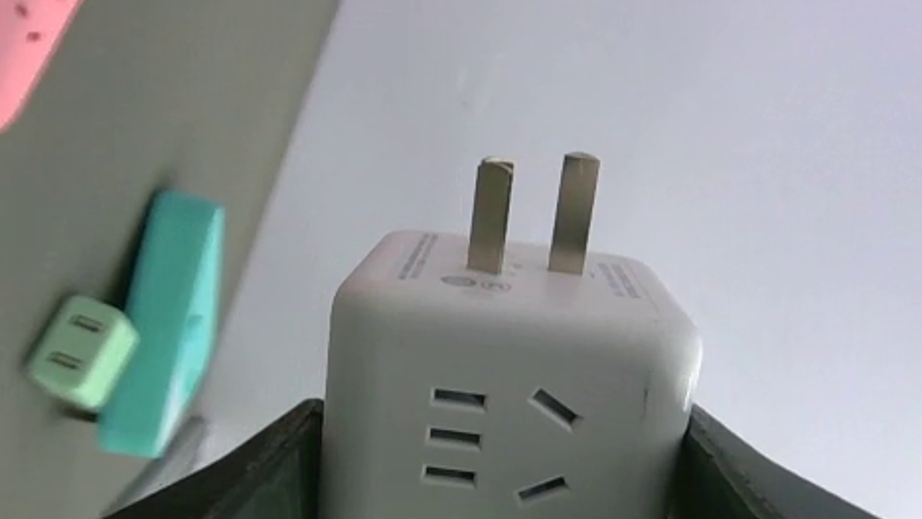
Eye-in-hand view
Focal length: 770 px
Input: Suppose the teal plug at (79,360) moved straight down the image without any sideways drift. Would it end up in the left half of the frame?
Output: yes
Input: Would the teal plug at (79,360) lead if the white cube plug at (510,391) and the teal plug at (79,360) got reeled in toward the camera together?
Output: no
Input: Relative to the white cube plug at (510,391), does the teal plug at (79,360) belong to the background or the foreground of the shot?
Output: the background
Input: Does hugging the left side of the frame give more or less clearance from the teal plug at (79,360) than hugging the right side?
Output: less
